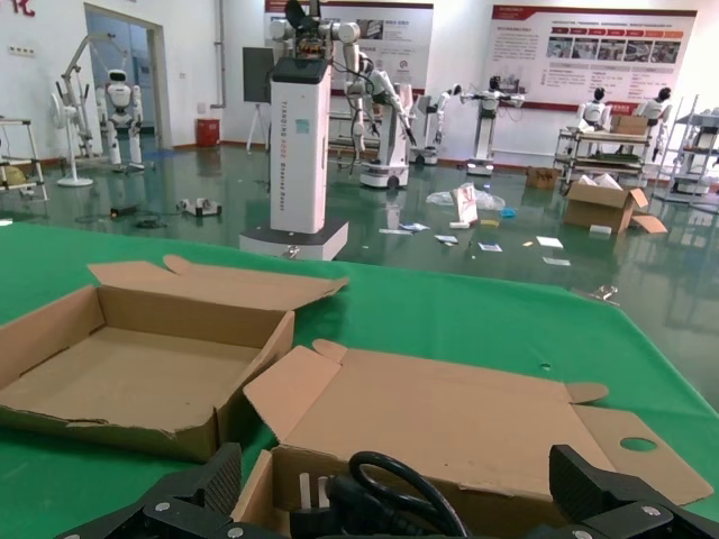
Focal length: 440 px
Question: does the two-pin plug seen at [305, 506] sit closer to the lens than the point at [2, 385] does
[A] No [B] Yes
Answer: B

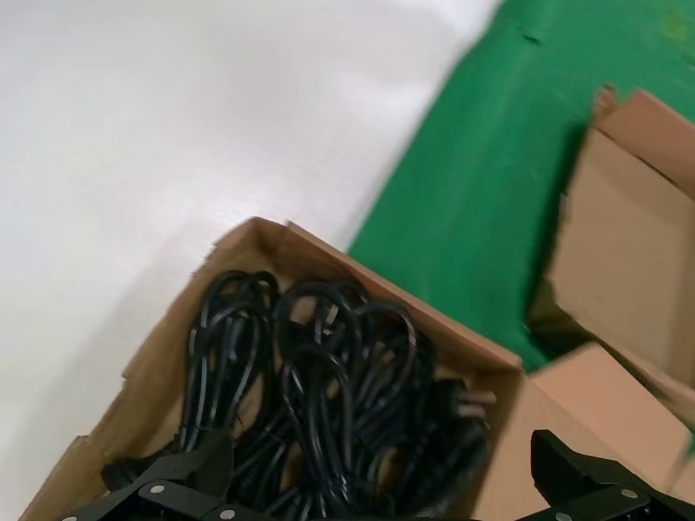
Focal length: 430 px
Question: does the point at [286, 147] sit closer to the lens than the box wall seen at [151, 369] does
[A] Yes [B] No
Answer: B

